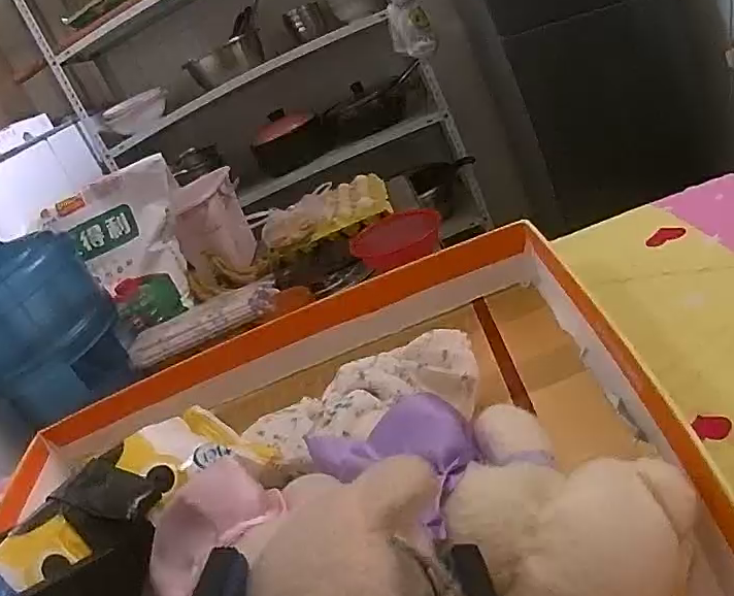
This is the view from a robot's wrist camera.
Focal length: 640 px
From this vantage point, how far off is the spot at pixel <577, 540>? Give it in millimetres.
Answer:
Estimated at 121 mm.
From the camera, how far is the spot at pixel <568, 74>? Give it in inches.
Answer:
Estimated at 64.7 in.
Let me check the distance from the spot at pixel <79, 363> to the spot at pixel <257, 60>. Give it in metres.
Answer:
Around 1.272 m.
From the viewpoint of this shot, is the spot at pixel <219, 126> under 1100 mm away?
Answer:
no
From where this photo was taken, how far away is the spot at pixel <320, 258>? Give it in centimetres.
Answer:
It's about 131.0 cm away.
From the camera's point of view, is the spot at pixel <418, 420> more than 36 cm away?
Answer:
no
